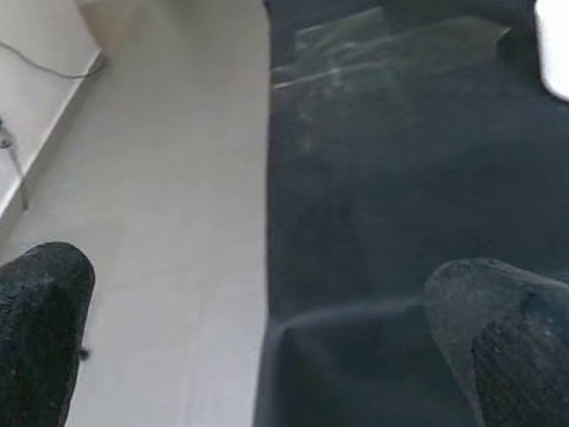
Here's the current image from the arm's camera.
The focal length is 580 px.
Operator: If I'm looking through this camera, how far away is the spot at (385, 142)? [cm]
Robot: 30.2 centimetres
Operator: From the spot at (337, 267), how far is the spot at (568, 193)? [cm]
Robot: 9.5 centimetres
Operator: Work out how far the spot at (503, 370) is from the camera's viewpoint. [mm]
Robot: 80 millimetres
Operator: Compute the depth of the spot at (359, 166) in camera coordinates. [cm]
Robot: 29.2 centimetres
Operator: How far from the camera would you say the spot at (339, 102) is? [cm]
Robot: 34.3 centimetres
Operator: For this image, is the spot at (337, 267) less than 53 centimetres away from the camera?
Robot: yes
